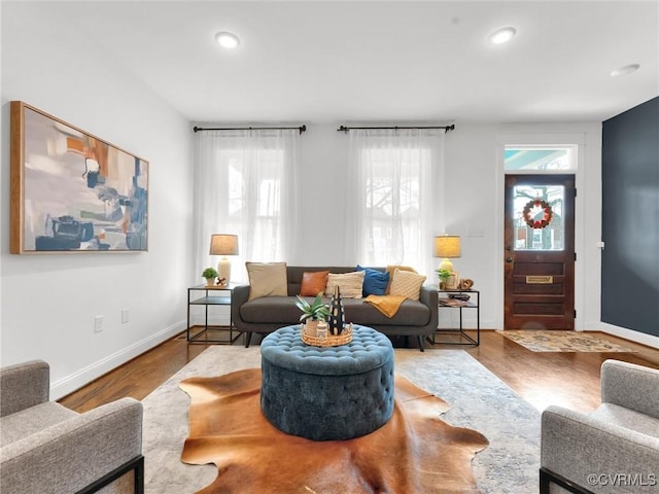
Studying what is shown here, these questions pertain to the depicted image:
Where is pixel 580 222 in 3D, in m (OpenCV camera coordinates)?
(3.50, -0.34, 4.24)

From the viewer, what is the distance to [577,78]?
3135 millimetres

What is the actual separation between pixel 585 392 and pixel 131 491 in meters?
3.03

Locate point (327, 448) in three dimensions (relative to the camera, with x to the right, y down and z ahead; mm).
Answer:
(-8, 1076, 1626)

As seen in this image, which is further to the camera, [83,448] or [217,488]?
[217,488]

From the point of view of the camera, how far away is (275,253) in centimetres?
432

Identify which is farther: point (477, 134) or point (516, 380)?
point (477, 134)

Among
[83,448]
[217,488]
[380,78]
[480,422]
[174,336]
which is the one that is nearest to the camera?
[83,448]

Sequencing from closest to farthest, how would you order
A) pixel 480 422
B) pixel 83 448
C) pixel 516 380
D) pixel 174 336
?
pixel 83 448, pixel 480 422, pixel 516 380, pixel 174 336

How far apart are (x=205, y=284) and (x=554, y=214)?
4.90 m

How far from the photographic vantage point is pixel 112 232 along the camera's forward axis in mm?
2736

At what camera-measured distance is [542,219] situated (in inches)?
167

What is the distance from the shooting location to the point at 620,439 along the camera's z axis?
0.89 metres

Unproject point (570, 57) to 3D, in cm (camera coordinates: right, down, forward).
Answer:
(219, -172, 276)

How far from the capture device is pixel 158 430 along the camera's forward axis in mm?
1809

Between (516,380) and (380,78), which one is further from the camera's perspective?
(380,78)

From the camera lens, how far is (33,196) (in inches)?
79.0

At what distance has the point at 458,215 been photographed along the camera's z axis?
4.29m

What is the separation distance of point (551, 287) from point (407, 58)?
3625 mm

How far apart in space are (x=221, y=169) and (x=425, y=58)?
2950mm

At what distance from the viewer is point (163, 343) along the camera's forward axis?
11.6ft

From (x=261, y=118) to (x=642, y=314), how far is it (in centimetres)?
539

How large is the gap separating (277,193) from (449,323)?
3.02 meters
